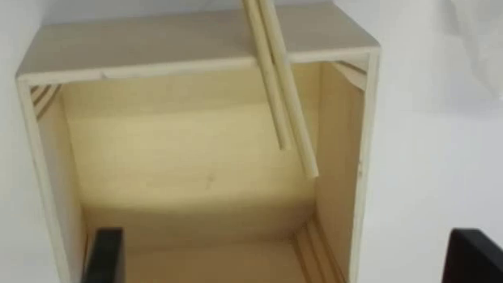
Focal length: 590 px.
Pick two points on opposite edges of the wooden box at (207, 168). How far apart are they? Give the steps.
True span ≈ 12.6 cm
Endpoints: (39, 182), (365, 156)
Span in pixels = √((365 - 39)² + (182 - 156)²) = 327 px
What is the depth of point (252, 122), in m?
0.280
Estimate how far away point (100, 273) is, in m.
0.132
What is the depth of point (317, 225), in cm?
30.4
